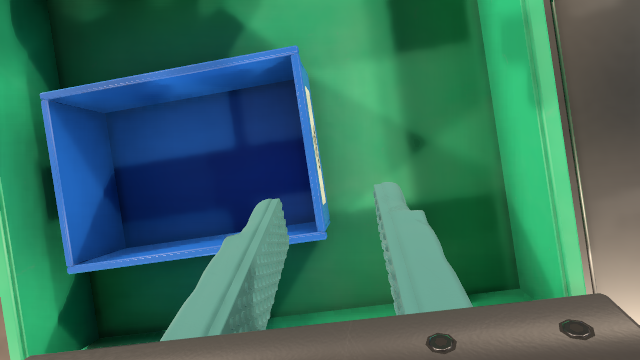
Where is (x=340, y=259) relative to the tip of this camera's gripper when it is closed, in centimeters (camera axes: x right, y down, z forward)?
(1.0, 4.2, 10.6)

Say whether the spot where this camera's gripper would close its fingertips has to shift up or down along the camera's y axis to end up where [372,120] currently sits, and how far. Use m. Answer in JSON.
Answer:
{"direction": "up", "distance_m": 0.059}

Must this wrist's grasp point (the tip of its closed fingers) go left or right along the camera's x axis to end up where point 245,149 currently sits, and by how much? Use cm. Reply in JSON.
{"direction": "left", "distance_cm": 6.0}

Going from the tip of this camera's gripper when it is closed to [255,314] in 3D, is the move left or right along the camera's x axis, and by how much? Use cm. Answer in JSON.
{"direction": "left", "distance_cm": 2.4}

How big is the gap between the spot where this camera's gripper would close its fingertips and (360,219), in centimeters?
10.8

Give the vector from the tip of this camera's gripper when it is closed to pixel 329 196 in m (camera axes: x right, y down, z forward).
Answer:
(0.002, -0.004, 0.106)

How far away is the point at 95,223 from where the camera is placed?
272 mm

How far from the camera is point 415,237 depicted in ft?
0.40

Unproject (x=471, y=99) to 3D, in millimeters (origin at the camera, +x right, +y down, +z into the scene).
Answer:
(107, -57, 280)

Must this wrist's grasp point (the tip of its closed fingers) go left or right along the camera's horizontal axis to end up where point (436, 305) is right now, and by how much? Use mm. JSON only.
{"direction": "right", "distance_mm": 21}

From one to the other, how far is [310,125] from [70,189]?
0.521ft

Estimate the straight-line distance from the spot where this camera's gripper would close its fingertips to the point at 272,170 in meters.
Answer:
0.12

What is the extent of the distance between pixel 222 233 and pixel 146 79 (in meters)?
0.12

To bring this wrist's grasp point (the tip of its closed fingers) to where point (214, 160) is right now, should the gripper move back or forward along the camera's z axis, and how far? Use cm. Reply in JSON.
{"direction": "forward", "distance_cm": 11.0}

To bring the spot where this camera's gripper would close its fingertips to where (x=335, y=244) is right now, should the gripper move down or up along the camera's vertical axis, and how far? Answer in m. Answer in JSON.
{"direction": "down", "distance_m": 0.031}

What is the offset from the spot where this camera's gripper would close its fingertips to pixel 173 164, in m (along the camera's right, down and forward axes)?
(-0.115, -0.028, 0.113)

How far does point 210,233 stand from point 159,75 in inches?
4.68

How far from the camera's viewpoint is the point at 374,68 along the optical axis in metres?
0.29

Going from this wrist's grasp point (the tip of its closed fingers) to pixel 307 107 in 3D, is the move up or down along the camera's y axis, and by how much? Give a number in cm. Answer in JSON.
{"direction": "up", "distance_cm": 5.9}

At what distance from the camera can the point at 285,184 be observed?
0.951 feet
